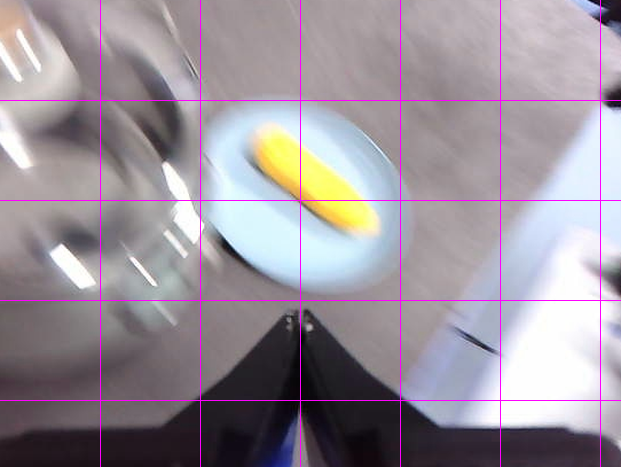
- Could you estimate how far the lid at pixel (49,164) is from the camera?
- Close to 43.2 cm.
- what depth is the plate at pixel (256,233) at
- 47.7 cm.
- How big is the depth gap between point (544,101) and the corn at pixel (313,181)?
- Something like 19.5 cm.
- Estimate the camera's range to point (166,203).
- Point (166,203) sits about 32.6 cm away.
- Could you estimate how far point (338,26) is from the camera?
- Roughly 65.5 cm.
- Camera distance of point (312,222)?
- The camera is 49.9 cm from point (312,222).
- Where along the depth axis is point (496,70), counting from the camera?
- I'd say 69.4 cm.
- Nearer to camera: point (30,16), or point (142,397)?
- The closer one is point (30,16).
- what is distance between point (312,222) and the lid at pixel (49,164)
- roughly 23.5 cm
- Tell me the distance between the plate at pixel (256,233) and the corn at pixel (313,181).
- Best guess: 7.3 cm.
